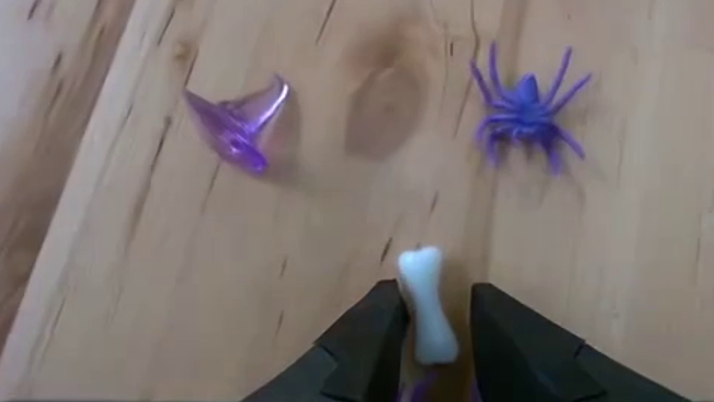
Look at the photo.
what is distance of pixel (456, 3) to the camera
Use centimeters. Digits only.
12.3
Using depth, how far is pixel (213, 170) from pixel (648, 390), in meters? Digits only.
0.093
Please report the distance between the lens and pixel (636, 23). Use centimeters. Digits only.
12.2
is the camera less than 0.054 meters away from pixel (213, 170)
No.
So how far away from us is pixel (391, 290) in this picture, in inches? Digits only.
3.8
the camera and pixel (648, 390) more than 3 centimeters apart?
Yes.
